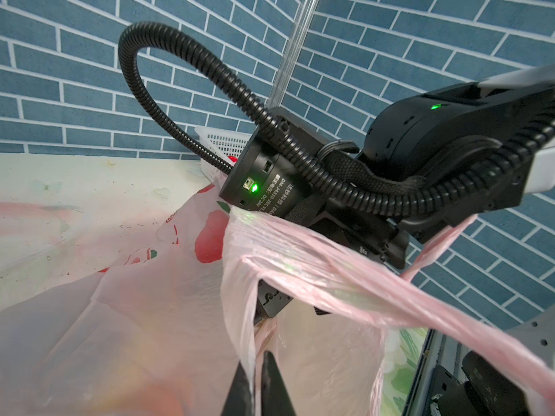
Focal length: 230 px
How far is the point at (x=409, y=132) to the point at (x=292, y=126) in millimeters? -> 61 mm
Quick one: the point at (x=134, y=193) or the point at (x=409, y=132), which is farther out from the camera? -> The point at (x=134, y=193)
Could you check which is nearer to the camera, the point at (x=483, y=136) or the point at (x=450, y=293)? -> The point at (x=483, y=136)
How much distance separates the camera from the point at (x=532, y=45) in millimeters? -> 481 mm
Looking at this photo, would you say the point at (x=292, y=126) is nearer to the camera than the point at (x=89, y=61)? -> Yes
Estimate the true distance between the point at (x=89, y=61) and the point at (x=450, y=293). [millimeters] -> 937 mm
